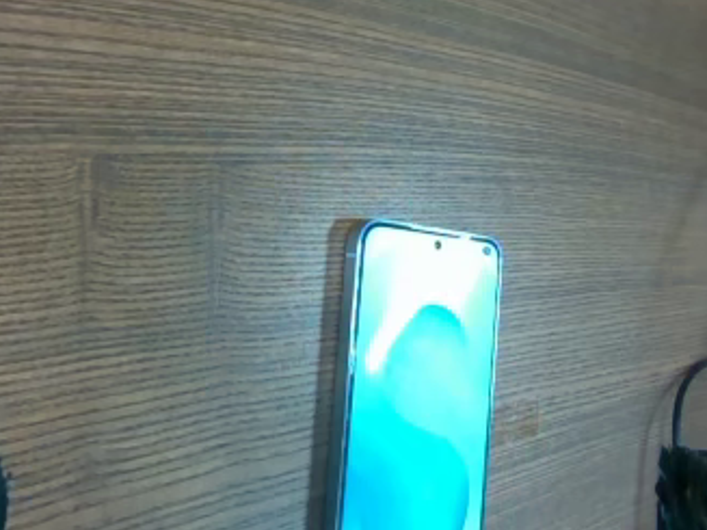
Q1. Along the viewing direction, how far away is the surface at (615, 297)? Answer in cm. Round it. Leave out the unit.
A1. 34

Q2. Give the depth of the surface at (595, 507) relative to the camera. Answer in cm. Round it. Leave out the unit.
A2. 33

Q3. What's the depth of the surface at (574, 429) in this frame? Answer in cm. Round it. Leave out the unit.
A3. 32

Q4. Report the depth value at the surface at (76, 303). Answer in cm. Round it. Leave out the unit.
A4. 17

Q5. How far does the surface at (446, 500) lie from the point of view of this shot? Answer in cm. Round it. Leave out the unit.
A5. 25

